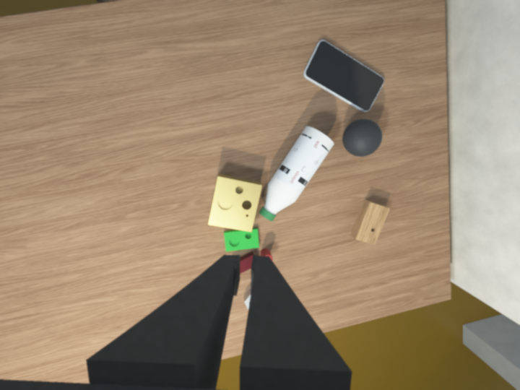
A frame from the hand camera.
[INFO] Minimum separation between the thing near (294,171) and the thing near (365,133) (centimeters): 2.1 centimetres
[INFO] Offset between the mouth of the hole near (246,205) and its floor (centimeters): 2.5 centimetres
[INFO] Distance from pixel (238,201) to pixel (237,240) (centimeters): 9.3 centimetres
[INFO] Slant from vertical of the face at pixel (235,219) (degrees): 90 degrees
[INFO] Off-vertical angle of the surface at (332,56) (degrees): 90 degrees
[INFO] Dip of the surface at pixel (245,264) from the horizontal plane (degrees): 1 degree
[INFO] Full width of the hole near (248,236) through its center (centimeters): 1.3 centimetres
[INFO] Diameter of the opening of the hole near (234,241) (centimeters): 2.0 centimetres
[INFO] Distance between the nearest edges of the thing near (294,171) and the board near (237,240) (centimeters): 3.3 centimetres
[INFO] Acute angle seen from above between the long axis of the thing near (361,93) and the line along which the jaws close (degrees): 25 degrees
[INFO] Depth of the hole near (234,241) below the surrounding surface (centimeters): 0.4 centimetres
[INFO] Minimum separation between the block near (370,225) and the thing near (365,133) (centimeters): 9.3 centimetres
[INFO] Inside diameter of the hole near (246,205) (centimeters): 1.7 centimetres
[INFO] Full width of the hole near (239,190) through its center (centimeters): 1.4 centimetres
